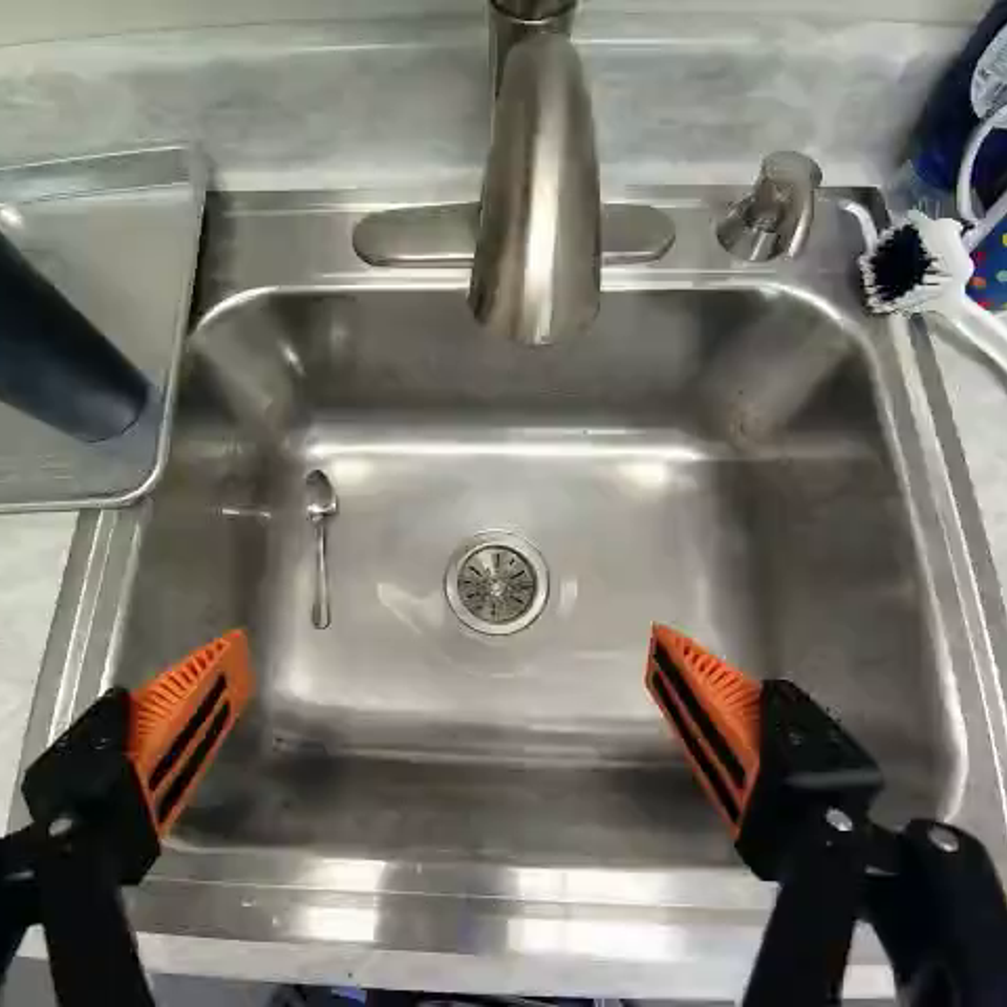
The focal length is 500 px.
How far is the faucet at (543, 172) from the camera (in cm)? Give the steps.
Actual size ≈ 4.1 cm
Edge pixels: (486, 168), (599, 176)
Size in pixels = √((599 - 486)² + (176 - 168)²) = 113 px
Depth = focal length · actual size / size in pixels = 500 · 4.1 / 113 = 18.1 cm
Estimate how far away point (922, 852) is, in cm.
9.7
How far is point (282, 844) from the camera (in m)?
0.310
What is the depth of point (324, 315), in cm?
44.1
